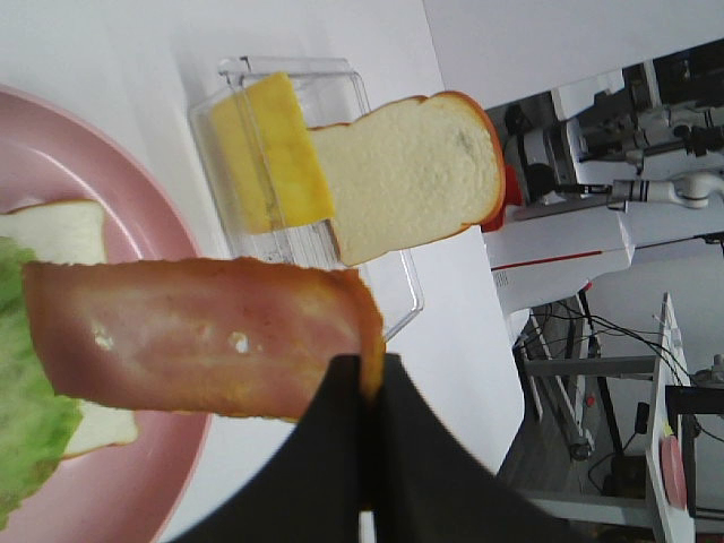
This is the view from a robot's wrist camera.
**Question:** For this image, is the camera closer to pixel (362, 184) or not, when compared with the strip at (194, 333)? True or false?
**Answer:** False

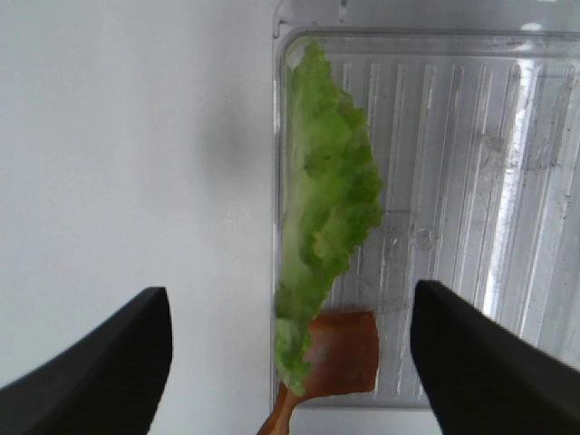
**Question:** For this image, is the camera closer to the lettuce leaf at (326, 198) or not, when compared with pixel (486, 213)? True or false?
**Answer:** True

